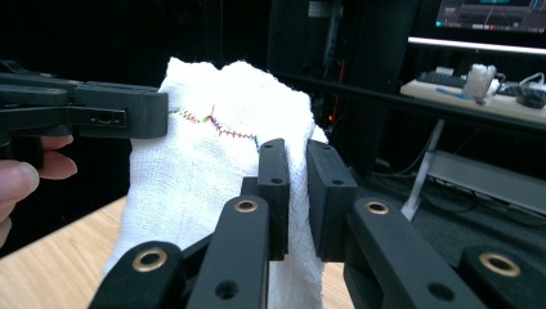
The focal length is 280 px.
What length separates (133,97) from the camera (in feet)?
0.451

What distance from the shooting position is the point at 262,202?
0.071m

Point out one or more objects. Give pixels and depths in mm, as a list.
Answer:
- colored stitched hem [219, 126]: 127 mm

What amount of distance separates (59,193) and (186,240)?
1376 mm

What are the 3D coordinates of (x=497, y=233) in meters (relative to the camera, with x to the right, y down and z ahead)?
(1.213, 0.429, 1.496)

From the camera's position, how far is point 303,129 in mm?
114

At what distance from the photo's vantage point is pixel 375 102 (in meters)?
0.971

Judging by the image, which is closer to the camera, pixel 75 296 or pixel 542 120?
pixel 75 296

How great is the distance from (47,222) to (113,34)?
2.776 ft

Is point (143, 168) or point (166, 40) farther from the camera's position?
point (166, 40)

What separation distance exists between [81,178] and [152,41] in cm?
67.5

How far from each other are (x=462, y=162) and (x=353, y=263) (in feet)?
5.512

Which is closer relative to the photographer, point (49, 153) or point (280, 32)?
point (49, 153)

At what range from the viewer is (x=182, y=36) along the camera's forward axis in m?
1.285

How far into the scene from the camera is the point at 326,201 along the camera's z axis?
7.7cm

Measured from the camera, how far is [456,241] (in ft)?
4.684

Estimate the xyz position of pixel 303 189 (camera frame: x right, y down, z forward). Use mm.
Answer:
(11, 12, 98)

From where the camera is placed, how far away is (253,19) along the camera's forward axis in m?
1.431
